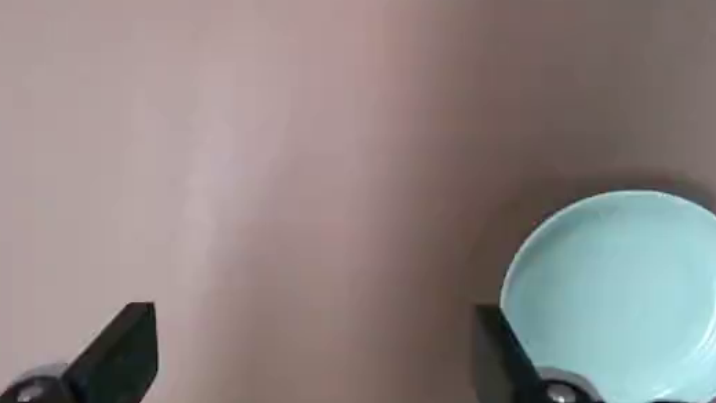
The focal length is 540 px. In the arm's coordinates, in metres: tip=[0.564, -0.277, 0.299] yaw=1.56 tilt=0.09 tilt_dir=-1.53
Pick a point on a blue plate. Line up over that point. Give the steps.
Blue plate: pixel (633, 293)
Where the gripper would land: (372, 153)
Gap right in the picture ≈ 0.218 m
Gap up in the picture ≈ -0.115 m
Picture right, in the arm's axes = (cos(yaw), sin(yaw)) = (cos(1.56), sin(1.56)) = (0.011, 1.000)
Picture up, in the arm's axes = (-sin(yaw), cos(yaw)) = (-1.000, 0.011)
Move = gap right × picture right + gap up × picture up = 0.218 × (0.011, 1.000) + (-0.115) × (-1.000, 0.011) = (0.117, 0.217) m
Goal = tip + move = (0.564, -0.277) + (0.117, 0.217) = (0.681, -0.060) m
Distance to move = √(0.117² + 0.217²) = 0.247 m
Lined up before moving (within 0.02 m)? 0.247 ≥ 0.02, so no
